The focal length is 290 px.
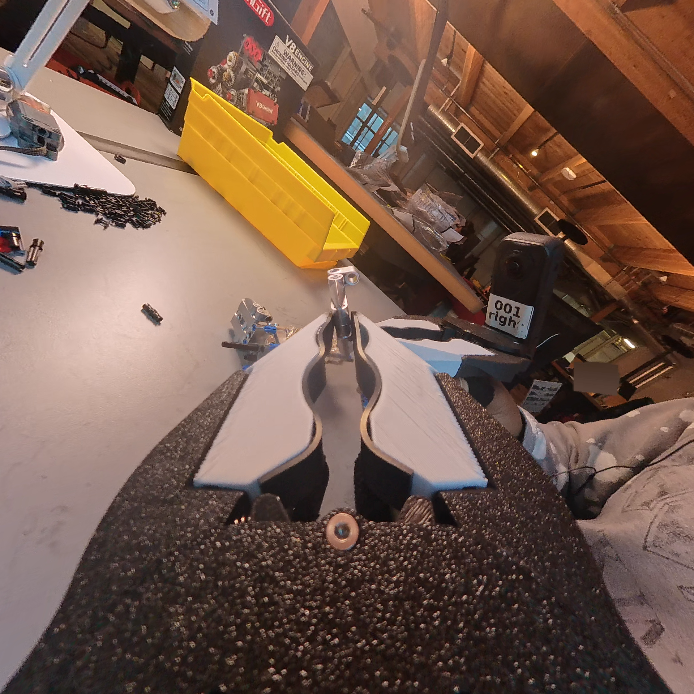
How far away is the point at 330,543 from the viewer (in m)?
0.051

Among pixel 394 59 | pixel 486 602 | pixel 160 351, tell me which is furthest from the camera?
pixel 394 59

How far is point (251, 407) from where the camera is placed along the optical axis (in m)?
0.083

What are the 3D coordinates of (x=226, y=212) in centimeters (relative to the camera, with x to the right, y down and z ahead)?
(-17.9, -19.9, 43.2)

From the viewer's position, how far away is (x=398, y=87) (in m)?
4.619

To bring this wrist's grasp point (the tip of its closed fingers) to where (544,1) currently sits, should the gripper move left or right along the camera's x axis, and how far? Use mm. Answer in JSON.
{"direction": "right", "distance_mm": 1856}

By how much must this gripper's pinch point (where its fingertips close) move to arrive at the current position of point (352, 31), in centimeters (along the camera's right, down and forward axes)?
(7.4, -442.8, 395.4)

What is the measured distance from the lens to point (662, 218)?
3.269 metres

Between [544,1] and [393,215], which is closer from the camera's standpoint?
[393,215]

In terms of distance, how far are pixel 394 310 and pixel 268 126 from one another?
462mm

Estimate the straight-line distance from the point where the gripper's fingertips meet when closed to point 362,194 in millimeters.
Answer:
598

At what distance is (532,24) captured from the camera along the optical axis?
2913mm

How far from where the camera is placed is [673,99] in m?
2.622

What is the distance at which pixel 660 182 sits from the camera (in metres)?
3.070

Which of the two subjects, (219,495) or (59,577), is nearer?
(219,495)

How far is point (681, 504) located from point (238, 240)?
51.6 cm

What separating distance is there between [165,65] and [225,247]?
2.214 meters

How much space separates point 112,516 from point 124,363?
152mm

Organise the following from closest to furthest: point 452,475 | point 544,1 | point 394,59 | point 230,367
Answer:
point 452,475 → point 230,367 → point 544,1 → point 394,59

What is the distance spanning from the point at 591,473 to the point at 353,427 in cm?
30.2

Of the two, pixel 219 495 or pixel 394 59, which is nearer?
pixel 219 495

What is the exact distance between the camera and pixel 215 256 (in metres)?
0.330

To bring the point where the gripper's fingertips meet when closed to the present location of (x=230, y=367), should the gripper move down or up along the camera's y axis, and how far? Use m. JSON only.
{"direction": "down", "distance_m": 0.031}

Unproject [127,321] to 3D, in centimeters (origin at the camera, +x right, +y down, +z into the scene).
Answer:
(-15.0, -1.8, 19.9)

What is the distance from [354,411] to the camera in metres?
0.300

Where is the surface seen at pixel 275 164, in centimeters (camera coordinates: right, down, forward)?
(-9.9, -25.4, 40.6)

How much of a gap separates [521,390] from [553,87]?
333.7 centimetres
